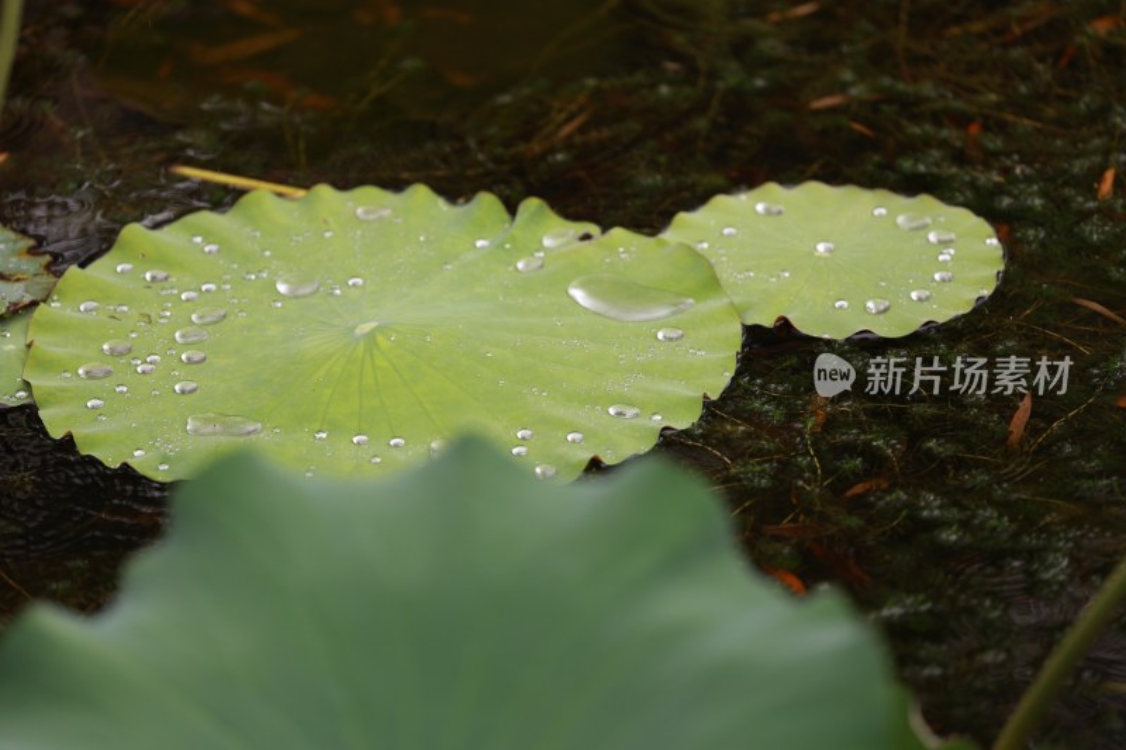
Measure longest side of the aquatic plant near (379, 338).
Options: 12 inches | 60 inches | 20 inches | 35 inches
12 inches
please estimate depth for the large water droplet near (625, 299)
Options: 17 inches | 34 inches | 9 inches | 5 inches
34 inches
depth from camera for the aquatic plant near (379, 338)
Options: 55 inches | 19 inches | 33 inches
33 inches
